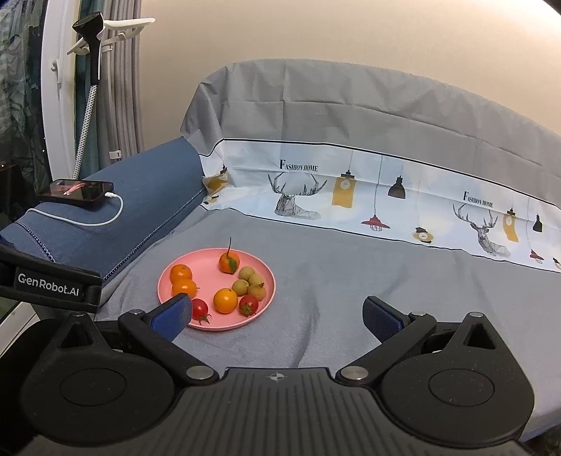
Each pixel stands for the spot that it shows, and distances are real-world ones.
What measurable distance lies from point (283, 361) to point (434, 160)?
711 mm

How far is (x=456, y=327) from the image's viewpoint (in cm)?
7.6

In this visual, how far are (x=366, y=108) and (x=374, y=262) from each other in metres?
0.444

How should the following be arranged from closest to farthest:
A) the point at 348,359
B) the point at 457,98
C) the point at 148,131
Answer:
1. the point at 348,359
2. the point at 457,98
3. the point at 148,131

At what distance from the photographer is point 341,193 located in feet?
2.488

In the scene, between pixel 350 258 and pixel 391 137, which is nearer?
pixel 350 258

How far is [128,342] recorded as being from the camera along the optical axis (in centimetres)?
7.5

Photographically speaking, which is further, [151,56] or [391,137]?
[151,56]

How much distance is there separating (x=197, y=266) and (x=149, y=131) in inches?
34.96

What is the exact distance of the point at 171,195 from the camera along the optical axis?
580 millimetres

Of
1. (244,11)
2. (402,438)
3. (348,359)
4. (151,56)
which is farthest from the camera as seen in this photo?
(151,56)

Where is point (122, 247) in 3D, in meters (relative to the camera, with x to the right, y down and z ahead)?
(-0.286, 0.023, 0.423)

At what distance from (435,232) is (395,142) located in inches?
11.19

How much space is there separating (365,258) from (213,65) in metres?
0.884

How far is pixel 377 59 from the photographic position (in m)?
0.712

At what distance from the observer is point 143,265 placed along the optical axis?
0.454 metres

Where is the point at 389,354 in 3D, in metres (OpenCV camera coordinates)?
(0.031, 0.034, 0.064)

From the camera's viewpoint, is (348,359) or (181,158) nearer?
(348,359)

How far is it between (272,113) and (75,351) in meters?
0.775

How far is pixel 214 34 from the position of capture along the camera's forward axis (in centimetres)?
77.9

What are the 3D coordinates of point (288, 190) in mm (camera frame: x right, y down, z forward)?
(29, -130, 766)

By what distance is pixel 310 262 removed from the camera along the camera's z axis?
1.741ft

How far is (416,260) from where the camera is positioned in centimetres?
54.0
